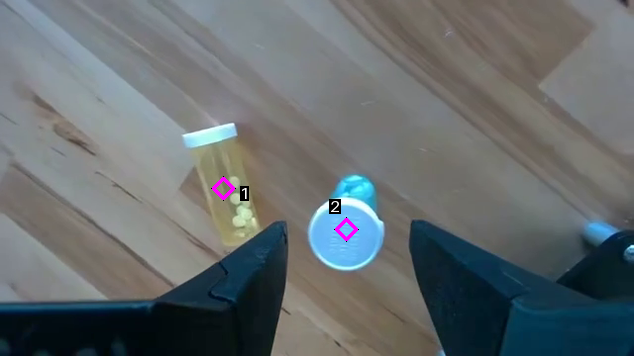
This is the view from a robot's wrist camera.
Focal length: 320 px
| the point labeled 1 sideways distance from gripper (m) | left: 0.068 |
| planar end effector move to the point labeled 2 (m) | left: 0.003, up: 0.001 |
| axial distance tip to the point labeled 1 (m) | 0.074 |
